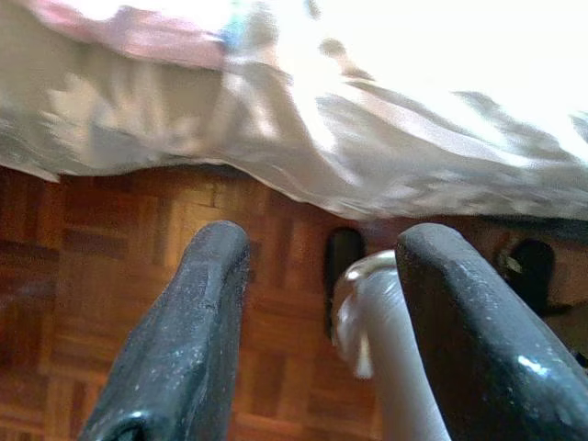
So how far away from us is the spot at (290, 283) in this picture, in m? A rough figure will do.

Maybe 0.70 m.

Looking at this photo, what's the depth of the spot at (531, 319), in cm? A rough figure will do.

The depth is 6 cm.

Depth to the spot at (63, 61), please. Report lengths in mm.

Roughly 264 mm from the viewpoint.

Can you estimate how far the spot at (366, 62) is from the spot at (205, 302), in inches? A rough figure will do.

My estimate is 8 in.

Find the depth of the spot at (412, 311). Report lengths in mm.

About 96 mm from the camera.

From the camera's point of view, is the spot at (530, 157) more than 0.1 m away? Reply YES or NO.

YES.

